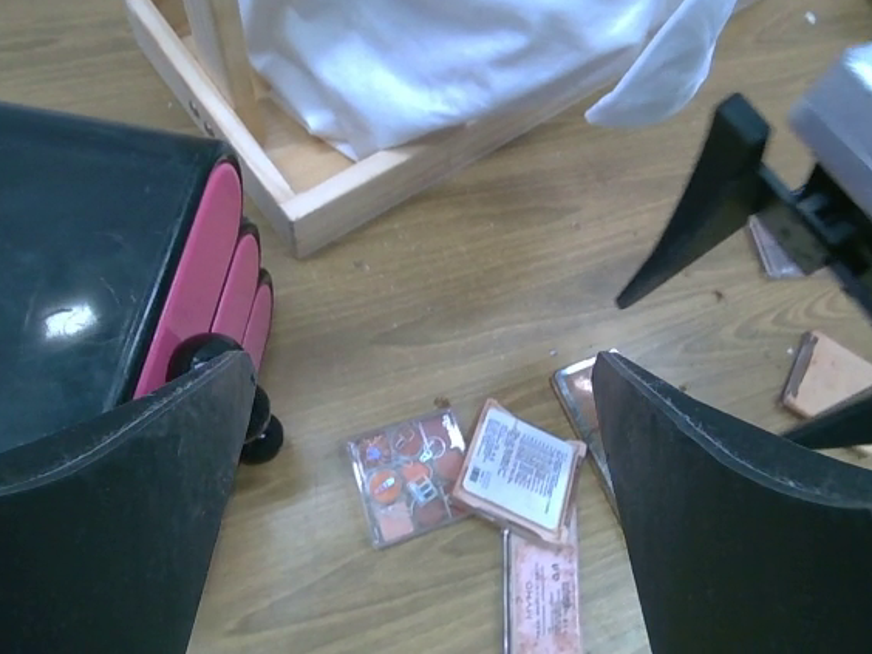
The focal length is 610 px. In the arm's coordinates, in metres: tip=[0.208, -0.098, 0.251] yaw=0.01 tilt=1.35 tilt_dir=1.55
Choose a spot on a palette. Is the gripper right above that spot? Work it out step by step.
Palette: at (407, 461)
Where the gripper would land: (383, 503)
Error right in the image ~ 0.013 m
Error up in the image ~ 0.024 m
Image right, in the arm's axes = (cos(yaw), sin(yaw)) = (cos(0.01), sin(0.01)) = (1.000, 0.010)
Image up, in the arm's axes = (-sin(yaw), cos(yaw)) = (-0.010, 1.000)
Move = error right * image right + error up * image up = 0.013 * (1.000, 0.010) + 0.024 * (-0.010, 1.000) = (0.013, 0.024) m
Target = tip + move = (0.208, -0.098) + (0.013, 0.024) = (0.221, -0.074) m
Distance to move = sqrt(0.013**2 + 0.024**2) = 0.027 m
Lined up (within 0.02 m)? 0.027 >= 0.02, so no
